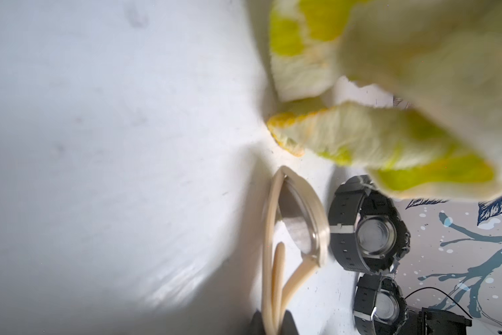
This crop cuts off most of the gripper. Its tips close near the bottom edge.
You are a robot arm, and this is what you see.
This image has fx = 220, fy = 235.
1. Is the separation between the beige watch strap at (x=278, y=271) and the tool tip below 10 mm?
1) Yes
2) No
2
